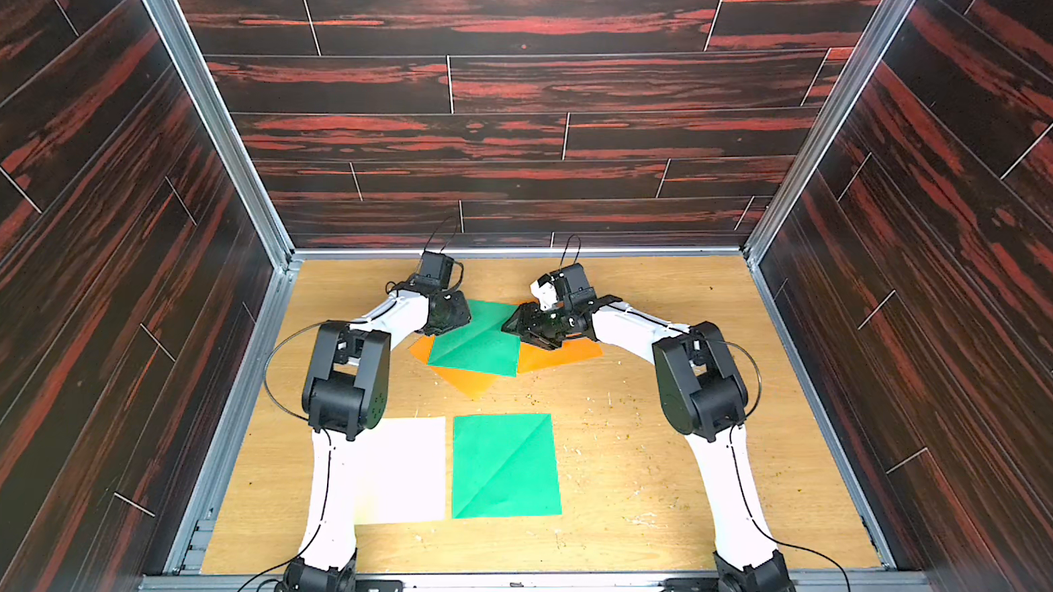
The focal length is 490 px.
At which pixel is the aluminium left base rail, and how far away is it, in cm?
(188, 556), 82.3 cm
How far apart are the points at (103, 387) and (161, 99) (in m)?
0.480
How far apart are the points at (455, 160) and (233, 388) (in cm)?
67.8
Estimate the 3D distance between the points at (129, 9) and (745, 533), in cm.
117.2
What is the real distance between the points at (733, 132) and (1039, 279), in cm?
53.4
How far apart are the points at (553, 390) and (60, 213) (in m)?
0.821
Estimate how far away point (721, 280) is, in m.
1.186
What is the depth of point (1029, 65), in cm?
61.2
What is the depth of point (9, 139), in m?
0.554
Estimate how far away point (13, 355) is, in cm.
56.7
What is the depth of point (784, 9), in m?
0.814
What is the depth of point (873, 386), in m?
0.866
